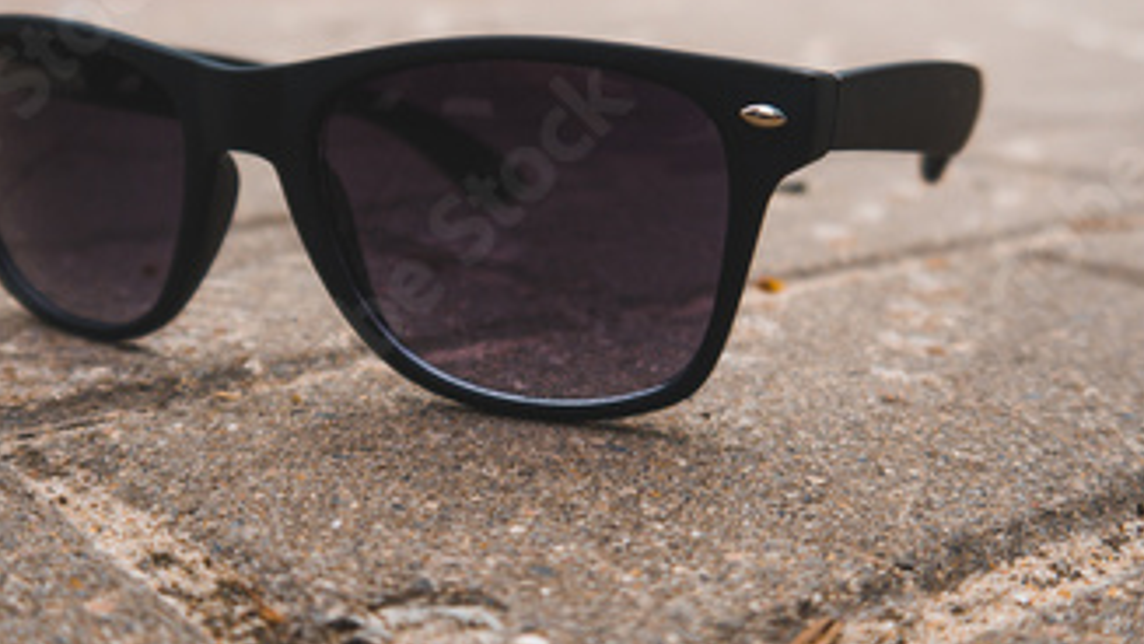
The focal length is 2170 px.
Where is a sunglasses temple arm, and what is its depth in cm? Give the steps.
Pixel: (907, 110)
Edges: (837, 113), (981, 110)
Size in pixels = sqrt((981 - 837)^2 + (113 - 110)^2) = 144 px
Physical size ≈ 2.0 cm
Distance from the camera = focal length * physical size / size in pixels = 2170 * 2.0 / 144 = 30.1 cm
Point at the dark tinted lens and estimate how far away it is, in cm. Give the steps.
Pixel: (533, 222)
Edges: (323, 145), (715, 288)
Size in pixels = sqrt((715 - 323)^2 + (288 - 145)^2) = 417 px
Physical size ≈ 6.0 cm
Distance from the camera = focal length * physical size / size in pixels = 2170 * 6.0 / 417 = 31.2 cm
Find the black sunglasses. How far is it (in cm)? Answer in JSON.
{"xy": [414, 187], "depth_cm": 31.7}
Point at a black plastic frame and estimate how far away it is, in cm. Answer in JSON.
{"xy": [299, 162], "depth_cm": 31.8}
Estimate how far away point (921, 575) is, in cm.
25.9
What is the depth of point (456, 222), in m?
0.319
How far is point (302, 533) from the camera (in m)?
0.264
